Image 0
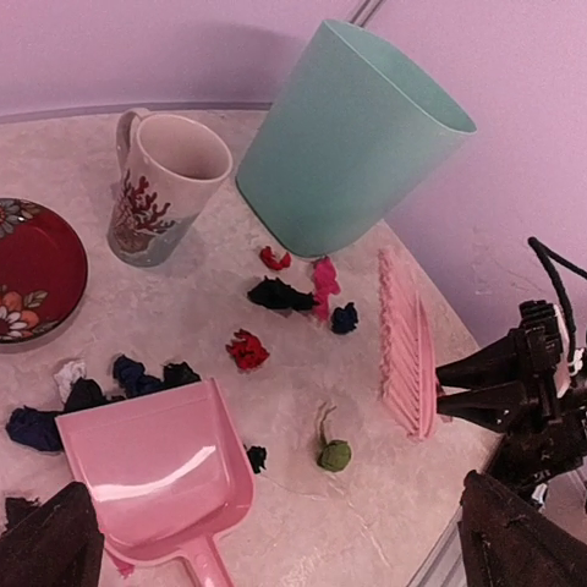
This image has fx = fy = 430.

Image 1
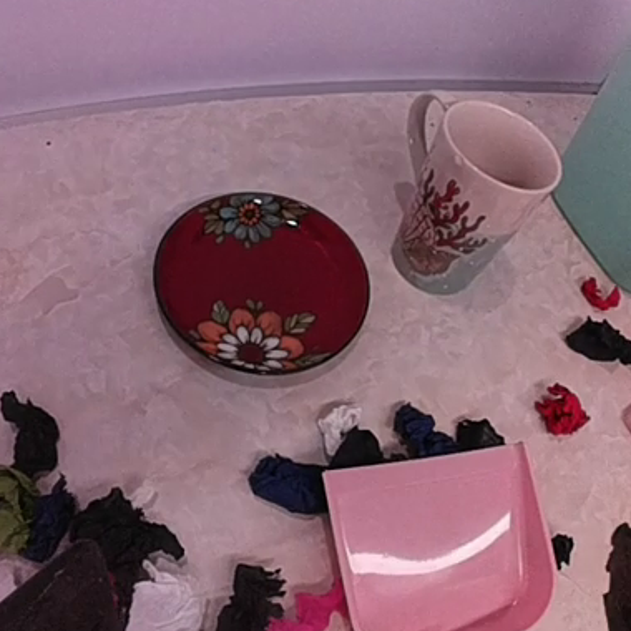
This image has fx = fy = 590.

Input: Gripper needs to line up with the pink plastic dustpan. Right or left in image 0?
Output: Left.
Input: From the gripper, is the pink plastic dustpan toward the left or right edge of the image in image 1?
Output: Right.
